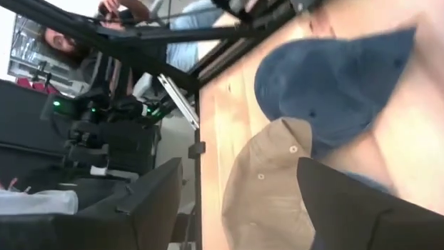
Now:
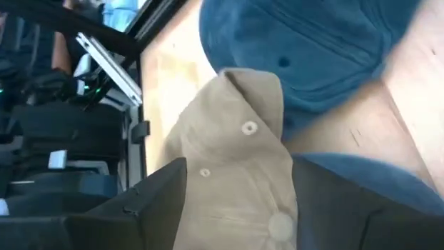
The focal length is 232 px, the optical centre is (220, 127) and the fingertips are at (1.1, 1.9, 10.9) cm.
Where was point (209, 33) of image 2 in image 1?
[262, 88]
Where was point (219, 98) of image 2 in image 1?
[277, 132]
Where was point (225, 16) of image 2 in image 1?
[276, 79]
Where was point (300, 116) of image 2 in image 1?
[321, 149]
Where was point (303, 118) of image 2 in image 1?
[323, 150]
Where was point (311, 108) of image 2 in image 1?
[328, 143]
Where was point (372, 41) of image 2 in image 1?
[366, 108]
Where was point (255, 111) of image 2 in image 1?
[297, 140]
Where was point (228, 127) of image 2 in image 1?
[281, 148]
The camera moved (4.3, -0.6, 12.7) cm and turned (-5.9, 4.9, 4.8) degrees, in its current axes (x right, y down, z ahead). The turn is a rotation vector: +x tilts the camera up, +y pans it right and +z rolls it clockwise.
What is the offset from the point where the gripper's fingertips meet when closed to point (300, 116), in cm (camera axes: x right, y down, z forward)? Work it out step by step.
Same point in image 1: (321, 149)
Lens distortion: small
Without the rotation = (321, 149) rotated by (5.9, -4.9, -4.8) degrees = (298, 117)
Parallax in x = 298 − 300 = -2 px, too small to triangulate
Depth ≈ 17.0 cm
Right of the camera = (x − centre x) × depth / focal length = (300 − 220) × 17.0 / 232 = 5.9 cm
Down from the camera = (y − centre y) × depth / focal length = (116 − 127) × 17.0 / 232 = -0.8 cm
From the fingertips = (right, down, depth) − fingertips = (5.9, -0.8, 17.0) − (1.1, 1.9, 10.9) = (4.8, -2.7, 6.1) cm
Between the fingers? no
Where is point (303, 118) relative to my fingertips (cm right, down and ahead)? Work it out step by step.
Same point in image 1: (323, 150)
Lens distortion: small
Without the rotation = (323, 150) rotated by (5.9, -4.9, -4.8) degrees = (300, 118)
Parallax in x = 300 − 303 = -3 px, too small to triangulate
Depth ≈ 17.1 cm
Right of the camera = (x − centre x) × depth / focal length = (303 − 220) × 17.1 / 232 = 6.1 cm
Down from the camera = (y − centre y) × depth / focal length = (118 − 127) × 17.1 / 232 = -0.7 cm
From the fingertips = (right, down, depth) − fingertips = (6.1, -0.7, 17.1) − (1.1, 1.9, 10.9) = (5.0, -2.6, 6.2) cm
Between the fingers? no
